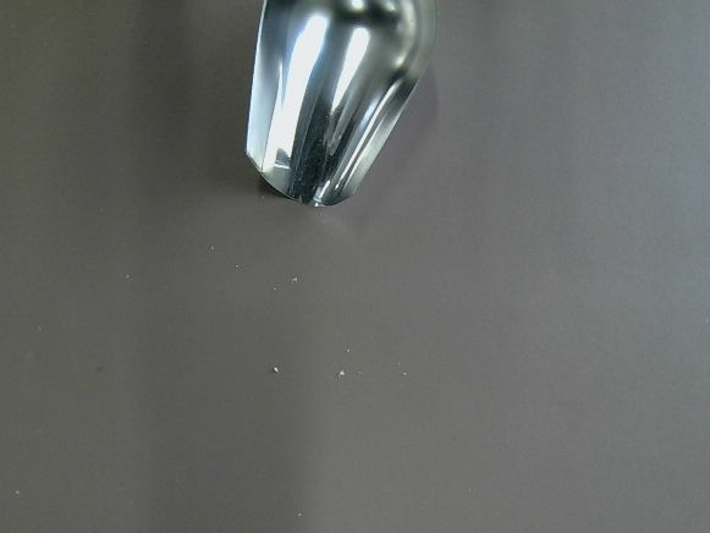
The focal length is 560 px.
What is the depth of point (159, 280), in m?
0.344
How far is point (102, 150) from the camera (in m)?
0.347
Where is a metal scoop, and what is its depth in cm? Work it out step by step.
Pixel: (340, 64)
Edges: (252, 90), (405, 105)
Span in pixels = √((405 - 252)² + (105 - 90)²) = 154 px
Physical span ≈ 8.7 cm
Distance from the camera = focal length × physical span / span in pixels = 560 × 8.7 / 154 = 31.6 cm
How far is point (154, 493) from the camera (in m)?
0.339
